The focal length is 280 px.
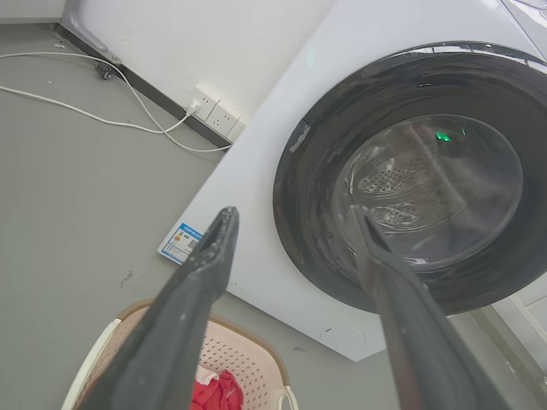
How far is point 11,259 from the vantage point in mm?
516

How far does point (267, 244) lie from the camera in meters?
0.573

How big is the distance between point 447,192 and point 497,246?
130mm

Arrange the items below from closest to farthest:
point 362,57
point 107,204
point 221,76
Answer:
point 362,57 < point 107,204 < point 221,76

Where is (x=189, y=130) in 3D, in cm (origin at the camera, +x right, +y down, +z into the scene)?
(-33.1, -29.5, 113.2)

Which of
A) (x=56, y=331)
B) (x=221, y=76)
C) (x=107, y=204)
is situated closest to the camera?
(x=56, y=331)

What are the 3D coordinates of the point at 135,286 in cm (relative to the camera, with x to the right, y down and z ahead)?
(-28.5, 16.8, 60.9)

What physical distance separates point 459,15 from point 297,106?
0.765 ft

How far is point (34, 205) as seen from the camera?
599 mm

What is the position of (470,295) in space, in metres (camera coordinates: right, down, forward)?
(0.375, 0.173, 0.498)

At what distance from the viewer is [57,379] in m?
0.444

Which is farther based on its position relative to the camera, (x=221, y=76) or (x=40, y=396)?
(x=221, y=76)

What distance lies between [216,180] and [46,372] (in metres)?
0.391

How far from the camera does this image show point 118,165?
80.2 centimetres

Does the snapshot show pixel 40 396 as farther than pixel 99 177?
No

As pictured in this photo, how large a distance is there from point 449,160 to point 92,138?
889mm

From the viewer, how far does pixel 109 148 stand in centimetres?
82.3

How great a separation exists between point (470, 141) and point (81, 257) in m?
0.739

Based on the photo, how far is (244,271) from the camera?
2.086 ft

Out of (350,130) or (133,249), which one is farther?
(133,249)

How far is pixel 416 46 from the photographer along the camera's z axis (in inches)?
12.93

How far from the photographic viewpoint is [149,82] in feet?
3.546

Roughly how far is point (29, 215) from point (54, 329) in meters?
0.244
